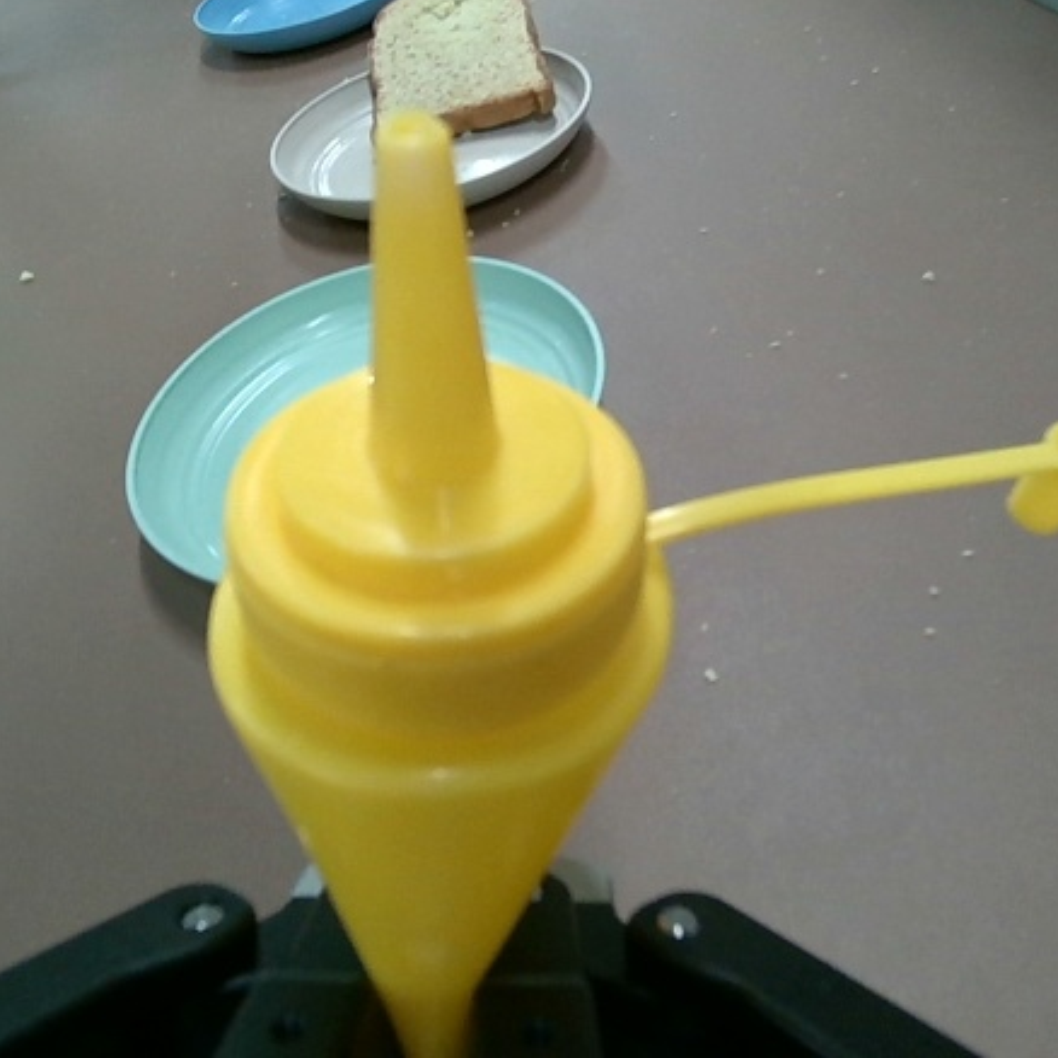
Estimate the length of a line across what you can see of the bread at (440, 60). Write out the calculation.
Physical size ≈ 10.8 cm
Endpoints: (371, 81), (534, 34)
Apparent size = √((534 − 371)² + (81 − 34)²) = 170 px
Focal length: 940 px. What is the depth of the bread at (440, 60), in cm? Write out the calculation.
Depth = focal length × physical size ÷ apparent size = 940 × 10.8 ÷ 170 = 59.7 cm
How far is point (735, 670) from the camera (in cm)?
29.2
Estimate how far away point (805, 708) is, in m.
0.279
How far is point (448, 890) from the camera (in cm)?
9.2
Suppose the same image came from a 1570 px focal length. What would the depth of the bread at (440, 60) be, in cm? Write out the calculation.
Depth = focal length × physical size ÷ apparent size = 1570 × 10.8 ÷ 170 = 99.7 cm
